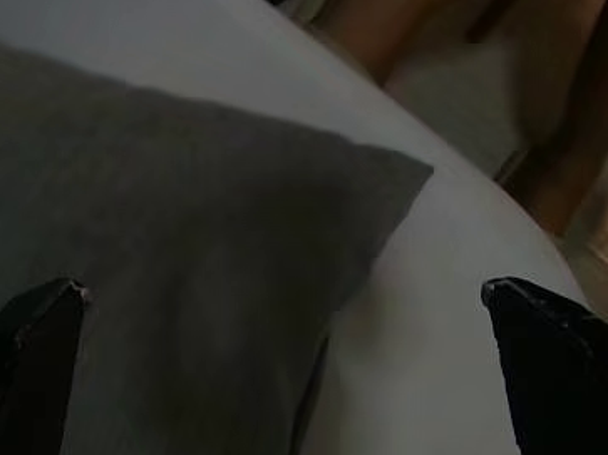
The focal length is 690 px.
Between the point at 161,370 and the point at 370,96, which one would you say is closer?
the point at 161,370

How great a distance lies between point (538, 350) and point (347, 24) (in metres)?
0.433

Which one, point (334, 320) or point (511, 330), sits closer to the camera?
point (511, 330)

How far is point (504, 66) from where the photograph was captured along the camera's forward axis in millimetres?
870

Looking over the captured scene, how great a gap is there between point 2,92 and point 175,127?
0.081 m

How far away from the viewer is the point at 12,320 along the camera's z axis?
89 millimetres

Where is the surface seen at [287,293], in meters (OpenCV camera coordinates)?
(-0.008, 0.029, 0.301)

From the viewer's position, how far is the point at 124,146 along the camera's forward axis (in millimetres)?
291

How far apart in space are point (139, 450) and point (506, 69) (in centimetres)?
74.8

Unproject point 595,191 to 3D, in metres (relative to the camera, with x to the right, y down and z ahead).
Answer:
(0.343, -0.043, 0.847)

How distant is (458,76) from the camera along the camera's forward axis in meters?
0.864

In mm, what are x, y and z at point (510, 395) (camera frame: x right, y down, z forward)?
(31, 26, 108)

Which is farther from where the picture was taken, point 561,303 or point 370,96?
point 370,96

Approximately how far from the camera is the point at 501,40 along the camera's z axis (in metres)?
0.880

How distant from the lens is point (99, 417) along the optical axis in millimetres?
241

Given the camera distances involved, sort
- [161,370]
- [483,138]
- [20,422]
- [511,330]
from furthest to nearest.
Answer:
[483,138]
[161,370]
[511,330]
[20,422]

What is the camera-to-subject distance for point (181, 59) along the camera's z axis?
0.353 metres

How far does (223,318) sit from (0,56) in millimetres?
173

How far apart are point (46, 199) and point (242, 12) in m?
0.155

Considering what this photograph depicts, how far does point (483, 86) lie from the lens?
0.861 meters

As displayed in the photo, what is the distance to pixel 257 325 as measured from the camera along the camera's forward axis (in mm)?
289

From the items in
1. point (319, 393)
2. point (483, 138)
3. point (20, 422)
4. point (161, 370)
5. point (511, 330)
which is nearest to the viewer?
point (20, 422)

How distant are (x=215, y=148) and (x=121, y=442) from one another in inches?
5.28
